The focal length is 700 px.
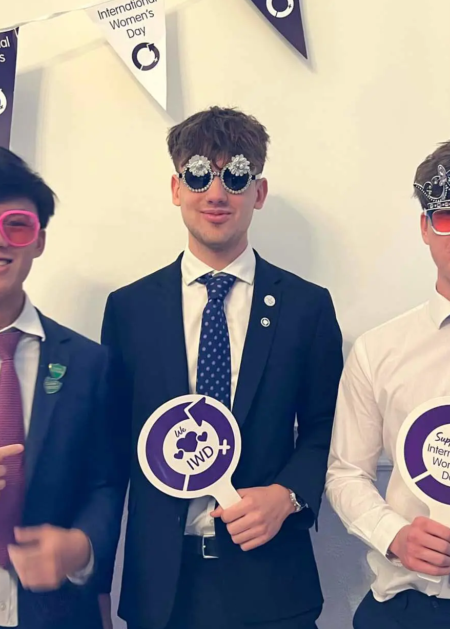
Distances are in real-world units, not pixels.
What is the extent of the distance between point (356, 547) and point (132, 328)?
872 mm

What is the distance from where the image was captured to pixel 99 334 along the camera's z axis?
190cm

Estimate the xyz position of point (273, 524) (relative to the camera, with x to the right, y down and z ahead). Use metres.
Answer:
(0.09, 0.40, 1.32)

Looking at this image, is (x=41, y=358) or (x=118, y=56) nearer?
(x=41, y=358)

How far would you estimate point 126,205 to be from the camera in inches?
73.8

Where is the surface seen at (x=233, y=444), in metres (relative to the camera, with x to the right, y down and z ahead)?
(0.02, 0.25, 1.31)

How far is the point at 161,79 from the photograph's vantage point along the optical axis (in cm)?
179

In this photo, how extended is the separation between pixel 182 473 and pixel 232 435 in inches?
4.6

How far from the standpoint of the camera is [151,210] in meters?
1.88

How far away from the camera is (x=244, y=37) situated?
189 cm

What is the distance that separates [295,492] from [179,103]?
1081 mm

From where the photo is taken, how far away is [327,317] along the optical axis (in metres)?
1.51

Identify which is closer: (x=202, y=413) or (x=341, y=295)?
(x=202, y=413)

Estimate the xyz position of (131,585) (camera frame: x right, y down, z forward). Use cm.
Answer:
(-19, 56, 142)

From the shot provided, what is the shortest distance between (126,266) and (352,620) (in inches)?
43.1

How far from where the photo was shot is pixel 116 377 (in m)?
1.47

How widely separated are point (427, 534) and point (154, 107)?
1273mm

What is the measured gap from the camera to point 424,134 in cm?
189

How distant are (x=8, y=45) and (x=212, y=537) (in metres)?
1.28

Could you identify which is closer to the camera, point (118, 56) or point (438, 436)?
point (438, 436)

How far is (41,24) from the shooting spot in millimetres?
1882
